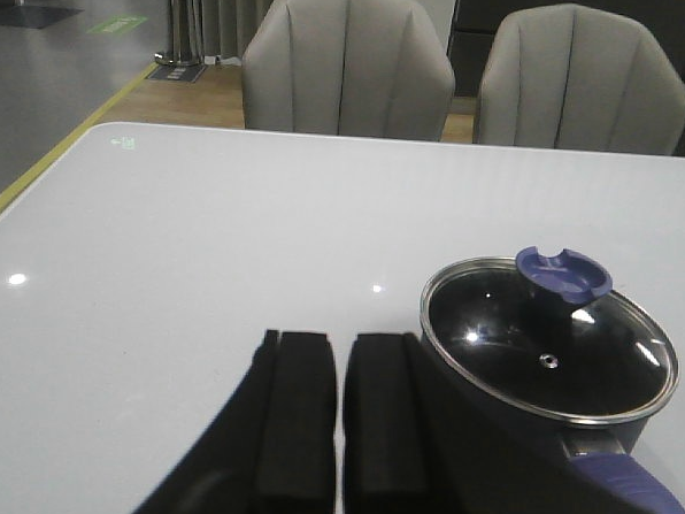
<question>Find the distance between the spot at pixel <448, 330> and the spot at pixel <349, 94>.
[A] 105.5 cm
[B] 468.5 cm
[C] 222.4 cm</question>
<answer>A</answer>
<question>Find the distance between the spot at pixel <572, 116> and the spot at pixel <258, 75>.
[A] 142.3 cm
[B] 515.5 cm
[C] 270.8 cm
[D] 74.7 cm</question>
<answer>D</answer>
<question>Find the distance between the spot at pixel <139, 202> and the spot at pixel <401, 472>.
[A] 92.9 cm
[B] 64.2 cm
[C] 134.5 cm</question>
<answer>B</answer>
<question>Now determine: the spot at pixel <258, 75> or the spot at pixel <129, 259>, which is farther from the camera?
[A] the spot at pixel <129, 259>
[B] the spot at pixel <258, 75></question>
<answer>B</answer>
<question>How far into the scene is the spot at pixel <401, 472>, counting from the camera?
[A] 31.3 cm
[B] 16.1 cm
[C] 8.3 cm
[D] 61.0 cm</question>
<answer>C</answer>
